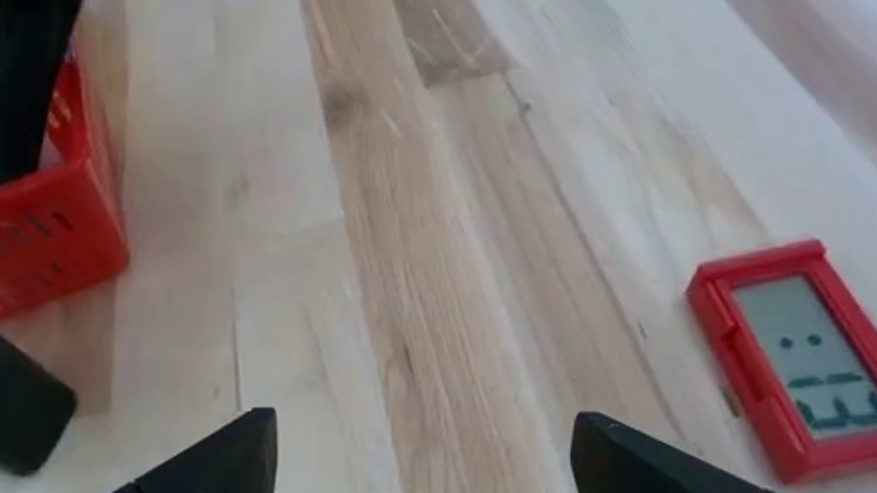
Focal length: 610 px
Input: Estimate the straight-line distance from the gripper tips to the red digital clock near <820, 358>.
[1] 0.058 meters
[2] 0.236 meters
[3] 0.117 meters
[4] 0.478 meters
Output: 3
